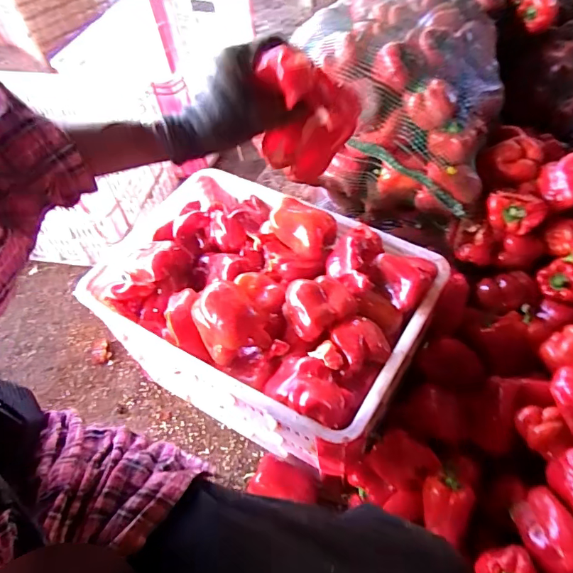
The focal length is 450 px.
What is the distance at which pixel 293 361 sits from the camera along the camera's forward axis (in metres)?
0.63

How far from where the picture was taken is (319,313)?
24.99 inches

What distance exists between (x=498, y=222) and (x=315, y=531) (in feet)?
2.21

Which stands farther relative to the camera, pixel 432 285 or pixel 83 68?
pixel 83 68

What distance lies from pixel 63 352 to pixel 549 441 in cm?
98.9

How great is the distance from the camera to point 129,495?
387mm

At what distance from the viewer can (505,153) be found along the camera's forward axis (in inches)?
33.72

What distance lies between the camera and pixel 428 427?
71.6cm

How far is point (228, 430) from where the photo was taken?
2.872 ft

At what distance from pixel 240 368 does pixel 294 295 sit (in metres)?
0.13

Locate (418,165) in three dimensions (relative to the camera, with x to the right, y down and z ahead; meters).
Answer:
(0.237, -0.214, 0.816)

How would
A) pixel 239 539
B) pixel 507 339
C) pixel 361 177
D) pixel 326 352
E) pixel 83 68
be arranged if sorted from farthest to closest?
pixel 83 68
pixel 361 177
pixel 507 339
pixel 326 352
pixel 239 539

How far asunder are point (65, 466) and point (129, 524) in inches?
3.00

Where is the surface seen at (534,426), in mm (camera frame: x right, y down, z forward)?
(366, 206, 630)

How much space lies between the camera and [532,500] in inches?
23.89

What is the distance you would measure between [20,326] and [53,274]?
0.15 m

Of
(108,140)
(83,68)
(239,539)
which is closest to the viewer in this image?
(239,539)

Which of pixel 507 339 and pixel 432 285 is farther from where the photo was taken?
pixel 507 339

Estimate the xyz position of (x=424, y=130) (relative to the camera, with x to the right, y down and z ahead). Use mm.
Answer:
(247, -274, 815)

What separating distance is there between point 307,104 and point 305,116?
0.041 feet

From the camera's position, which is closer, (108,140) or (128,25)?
(108,140)

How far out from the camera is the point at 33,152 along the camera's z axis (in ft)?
1.31

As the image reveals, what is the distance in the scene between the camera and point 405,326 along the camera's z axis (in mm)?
656
